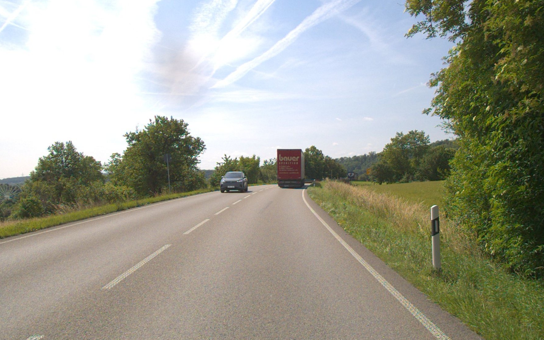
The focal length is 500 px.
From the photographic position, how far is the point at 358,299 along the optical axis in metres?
6.04

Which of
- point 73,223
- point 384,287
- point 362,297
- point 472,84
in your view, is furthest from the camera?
point 73,223

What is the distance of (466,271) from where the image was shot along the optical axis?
728 cm

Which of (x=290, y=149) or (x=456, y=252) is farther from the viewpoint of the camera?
(x=290, y=149)

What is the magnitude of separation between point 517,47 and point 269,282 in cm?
480

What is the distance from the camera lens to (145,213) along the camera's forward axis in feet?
61.2

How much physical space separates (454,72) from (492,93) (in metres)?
1.25

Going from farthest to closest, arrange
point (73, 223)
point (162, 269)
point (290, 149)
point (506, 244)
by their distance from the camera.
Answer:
point (290, 149), point (73, 223), point (506, 244), point (162, 269)

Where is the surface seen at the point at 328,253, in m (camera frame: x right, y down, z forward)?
(1.09, 1.53, 9.60)

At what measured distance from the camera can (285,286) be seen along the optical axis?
6.65 metres

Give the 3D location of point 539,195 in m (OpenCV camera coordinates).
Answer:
(4.18, 0.38, 7.79)

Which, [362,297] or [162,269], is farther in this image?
[162,269]

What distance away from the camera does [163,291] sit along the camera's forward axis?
6.24 meters

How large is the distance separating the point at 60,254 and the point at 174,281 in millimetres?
3461

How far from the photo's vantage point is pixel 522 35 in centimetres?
641

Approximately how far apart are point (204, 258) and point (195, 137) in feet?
130

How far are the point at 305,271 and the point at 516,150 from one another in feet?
13.5

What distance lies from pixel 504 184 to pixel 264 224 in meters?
7.72

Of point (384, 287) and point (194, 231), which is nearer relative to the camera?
point (384, 287)

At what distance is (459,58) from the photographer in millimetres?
8985

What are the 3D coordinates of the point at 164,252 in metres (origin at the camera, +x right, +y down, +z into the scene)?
(-2.03, 1.48, 9.32)

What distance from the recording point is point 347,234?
494 inches

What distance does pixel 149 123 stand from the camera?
48.6m
